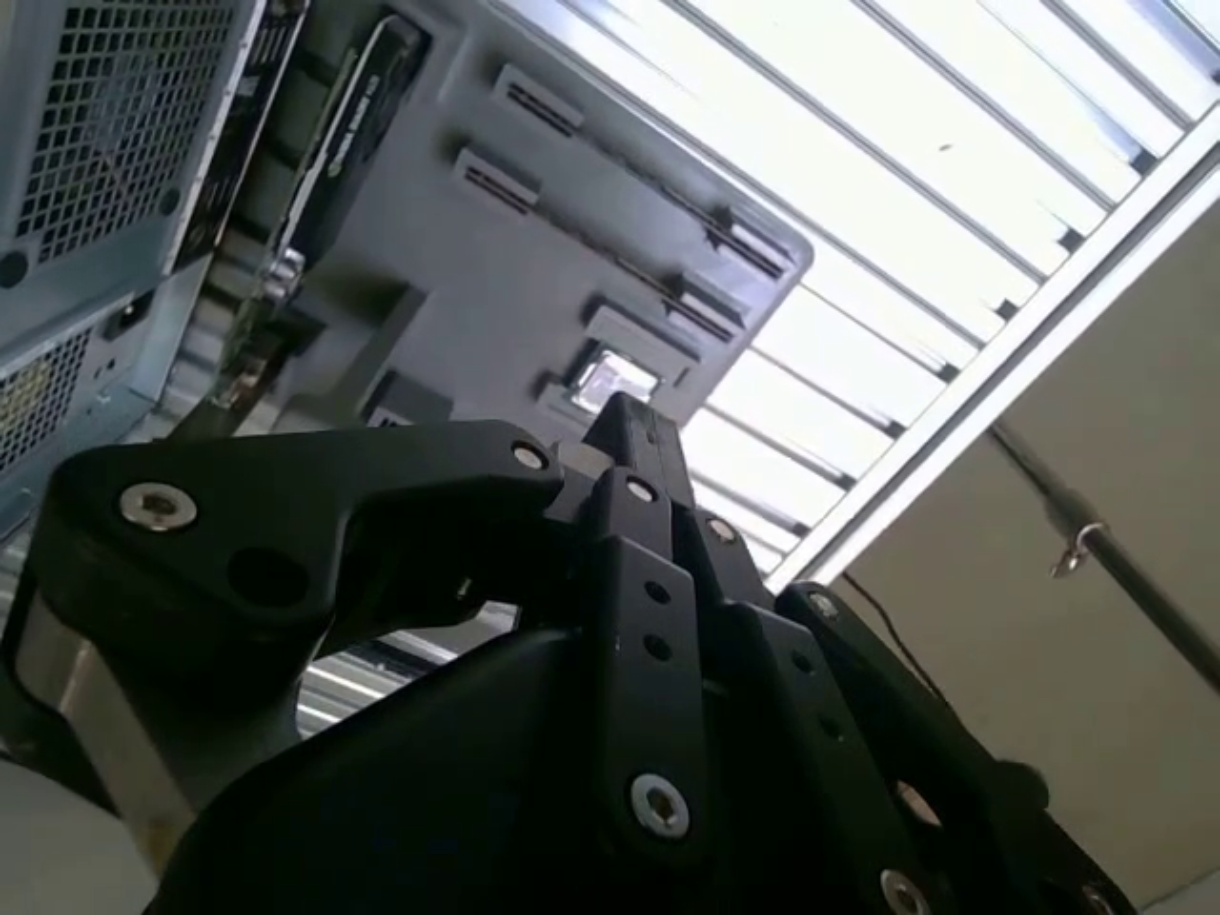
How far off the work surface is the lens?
35.0 centimetres
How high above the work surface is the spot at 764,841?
30.8 centimetres
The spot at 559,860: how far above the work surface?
31.5 centimetres
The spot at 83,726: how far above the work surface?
30.4 centimetres
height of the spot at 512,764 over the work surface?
30.6 centimetres
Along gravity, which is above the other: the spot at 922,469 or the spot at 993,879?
the spot at 993,879
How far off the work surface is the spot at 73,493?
29.4 centimetres
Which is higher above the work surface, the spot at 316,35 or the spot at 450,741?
the spot at 450,741
